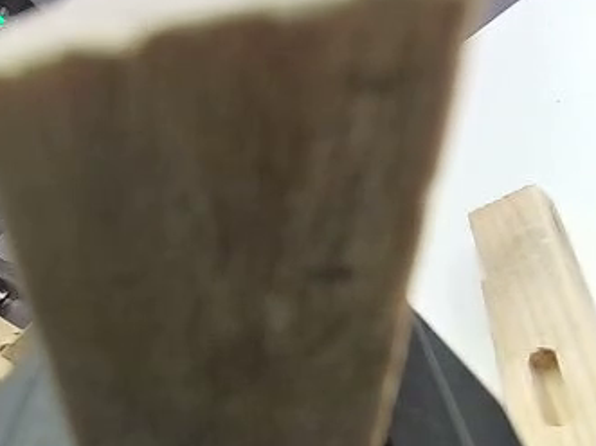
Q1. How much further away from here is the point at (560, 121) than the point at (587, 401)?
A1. Close to 4.5 in.

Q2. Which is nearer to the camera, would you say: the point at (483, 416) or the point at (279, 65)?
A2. It looks like the point at (279, 65) is nearer.

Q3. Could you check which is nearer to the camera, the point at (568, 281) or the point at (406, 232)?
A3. the point at (406, 232)

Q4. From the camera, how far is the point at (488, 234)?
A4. 10.7 in or so.

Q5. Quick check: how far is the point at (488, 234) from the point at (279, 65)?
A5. Around 9.9 in, point to point.

